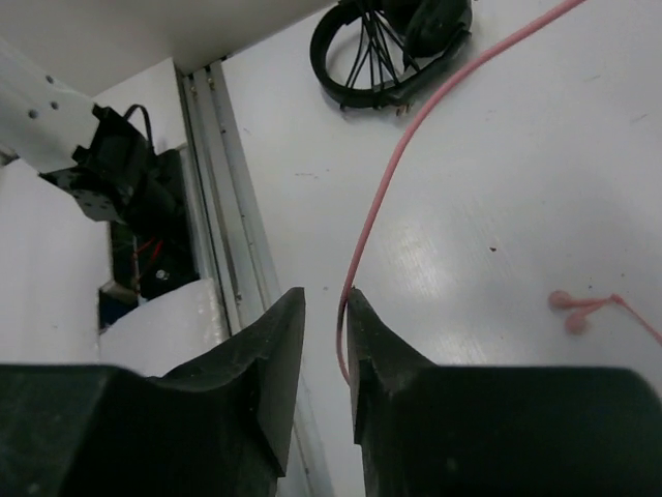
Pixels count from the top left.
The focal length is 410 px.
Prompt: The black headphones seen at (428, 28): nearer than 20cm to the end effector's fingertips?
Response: No

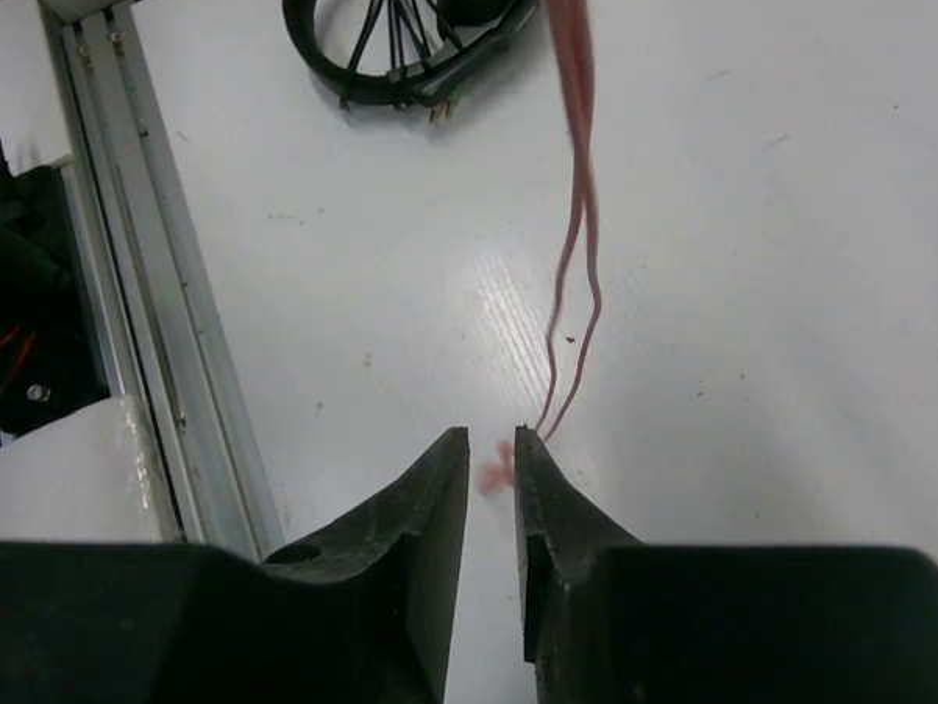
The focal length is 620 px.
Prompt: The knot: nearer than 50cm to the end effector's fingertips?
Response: Yes

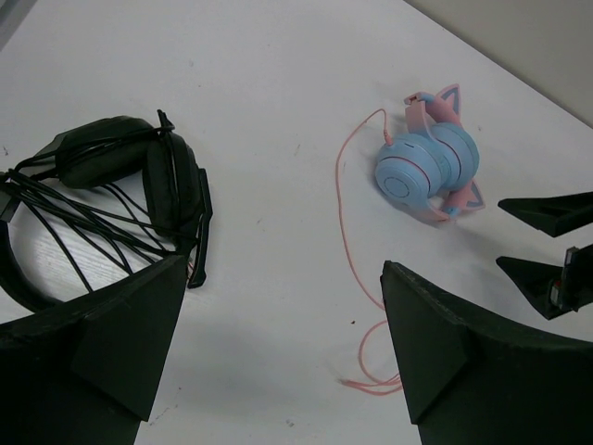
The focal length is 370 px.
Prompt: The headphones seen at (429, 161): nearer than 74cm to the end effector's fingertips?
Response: Yes

